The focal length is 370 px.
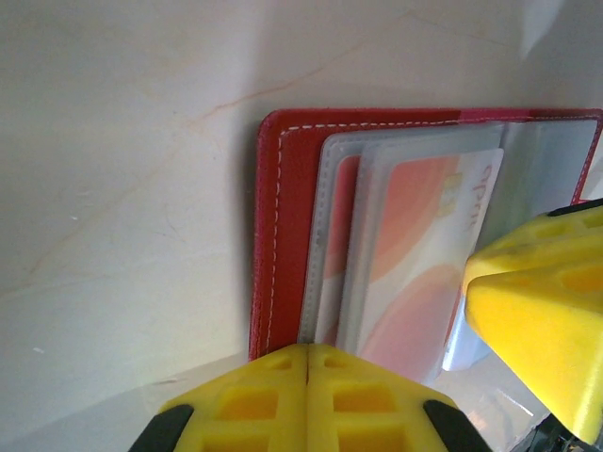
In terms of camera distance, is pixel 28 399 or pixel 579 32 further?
pixel 579 32

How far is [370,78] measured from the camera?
8.2cm

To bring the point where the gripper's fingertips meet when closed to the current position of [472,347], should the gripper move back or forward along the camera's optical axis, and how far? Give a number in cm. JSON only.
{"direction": "forward", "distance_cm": 4.9}

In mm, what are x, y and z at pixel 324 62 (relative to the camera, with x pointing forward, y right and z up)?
(73, 5, 32)

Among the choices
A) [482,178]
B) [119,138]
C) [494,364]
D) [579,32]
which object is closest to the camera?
[119,138]

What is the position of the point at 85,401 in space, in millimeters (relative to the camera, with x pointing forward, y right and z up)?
(70, -41, -33)

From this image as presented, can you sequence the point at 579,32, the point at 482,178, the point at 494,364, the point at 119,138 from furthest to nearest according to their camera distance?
1. the point at 494,364
2. the point at 579,32
3. the point at 482,178
4. the point at 119,138

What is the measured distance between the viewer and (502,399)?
0.231 meters

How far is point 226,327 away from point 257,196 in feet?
0.105

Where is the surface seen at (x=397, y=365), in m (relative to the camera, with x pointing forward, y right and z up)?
(0.115, 0.030, -0.044)

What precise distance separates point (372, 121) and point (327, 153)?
0.60 inches

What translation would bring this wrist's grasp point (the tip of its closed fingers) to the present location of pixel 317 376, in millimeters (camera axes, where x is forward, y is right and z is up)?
(-20, 2, 5)

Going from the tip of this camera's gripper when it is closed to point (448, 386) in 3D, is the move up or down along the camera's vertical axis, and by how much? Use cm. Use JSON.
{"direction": "down", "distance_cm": 4.0}

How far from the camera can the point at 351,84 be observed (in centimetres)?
7.9

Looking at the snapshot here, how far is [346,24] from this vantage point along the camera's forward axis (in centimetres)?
7.3

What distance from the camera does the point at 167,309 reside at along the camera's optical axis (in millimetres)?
73

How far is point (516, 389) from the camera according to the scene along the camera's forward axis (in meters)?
0.243

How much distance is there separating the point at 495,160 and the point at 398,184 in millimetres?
43

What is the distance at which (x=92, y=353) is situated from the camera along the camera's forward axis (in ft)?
0.220

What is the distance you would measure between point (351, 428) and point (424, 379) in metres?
0.088

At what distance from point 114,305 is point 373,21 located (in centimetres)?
7.6

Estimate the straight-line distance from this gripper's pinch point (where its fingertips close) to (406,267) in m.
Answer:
0.035

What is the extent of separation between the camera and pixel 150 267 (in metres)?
0.068

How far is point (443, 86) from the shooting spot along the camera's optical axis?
9.6 centimetres

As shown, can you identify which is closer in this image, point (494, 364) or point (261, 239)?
point (261, 239)

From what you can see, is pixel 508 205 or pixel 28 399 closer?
pixel 28 399

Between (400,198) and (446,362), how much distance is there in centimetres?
8.5
